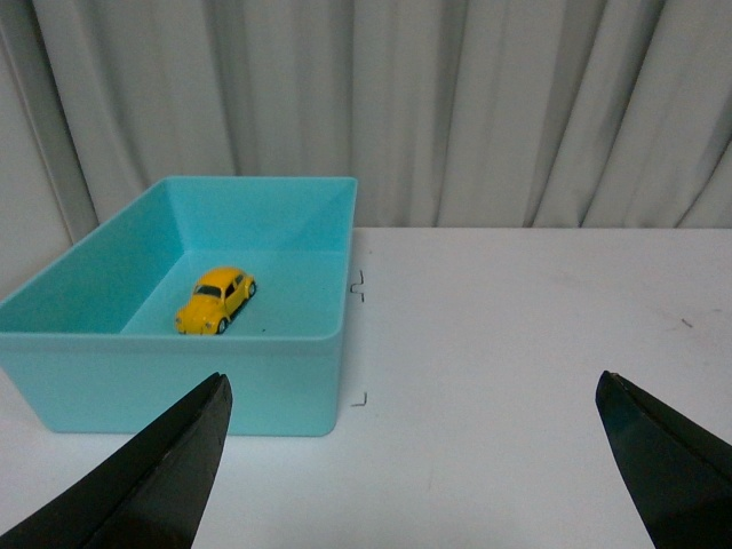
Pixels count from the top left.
Sideways move to line up with the toy car, please. Tell me briefly.
Answer:
Around 151 mm to the left.
gripper pushed 700 mm where it points... still short of the toy car? (yes/no)
Answer:
no
